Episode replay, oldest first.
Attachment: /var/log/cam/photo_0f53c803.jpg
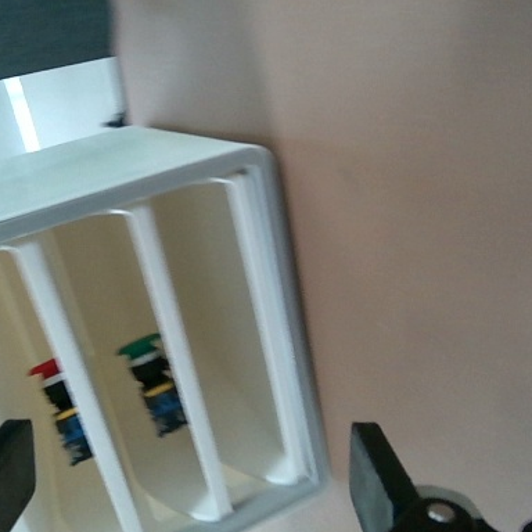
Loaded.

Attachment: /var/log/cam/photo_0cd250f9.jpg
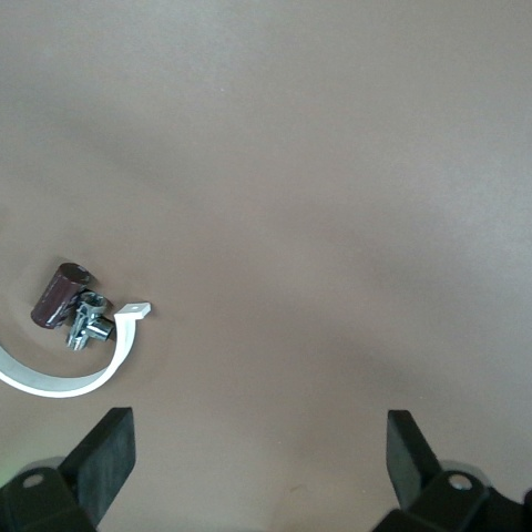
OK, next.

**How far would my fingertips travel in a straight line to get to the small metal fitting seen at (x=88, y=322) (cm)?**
30.1 centimetres

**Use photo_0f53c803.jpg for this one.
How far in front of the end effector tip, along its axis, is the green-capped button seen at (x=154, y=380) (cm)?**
25.9 centimetres

